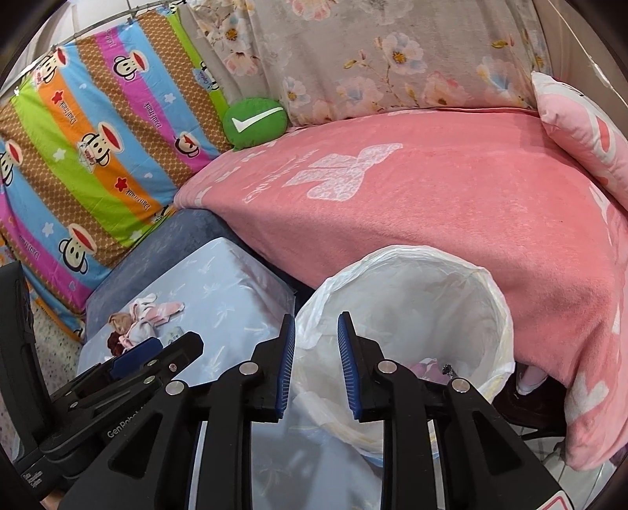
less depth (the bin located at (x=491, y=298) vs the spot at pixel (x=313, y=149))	the bin located at (x=491, y=298)
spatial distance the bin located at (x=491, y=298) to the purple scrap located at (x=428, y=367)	18 centimetres
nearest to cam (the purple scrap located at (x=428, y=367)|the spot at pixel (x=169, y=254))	the purple scrap located at (x=428, y=367)
